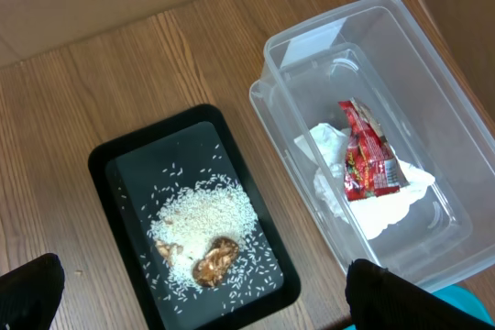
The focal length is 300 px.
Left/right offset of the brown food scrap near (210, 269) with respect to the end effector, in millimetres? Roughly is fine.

5 mm to the right

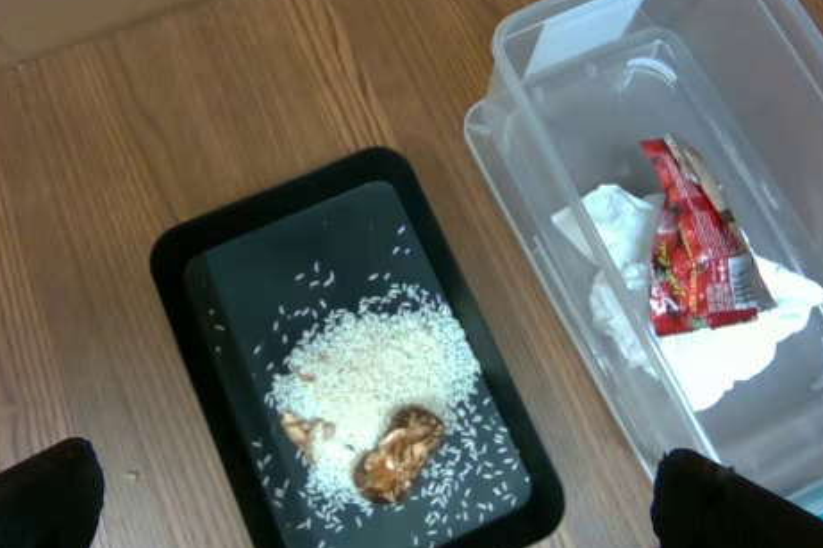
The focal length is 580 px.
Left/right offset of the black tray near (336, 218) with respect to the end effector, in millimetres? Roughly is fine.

32 mm to the left

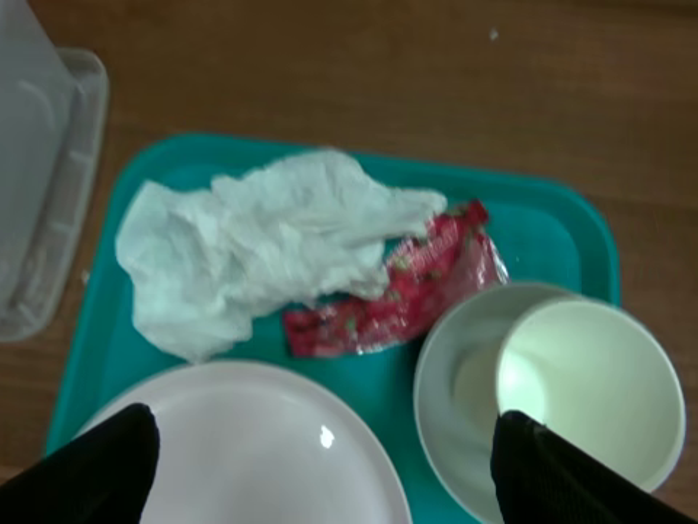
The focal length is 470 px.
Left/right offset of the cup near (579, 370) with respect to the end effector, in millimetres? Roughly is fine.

103 mm to the right

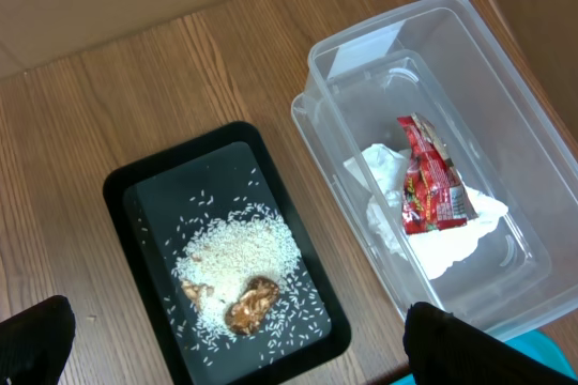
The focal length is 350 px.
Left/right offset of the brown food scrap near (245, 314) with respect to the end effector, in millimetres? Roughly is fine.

5 mm to the right

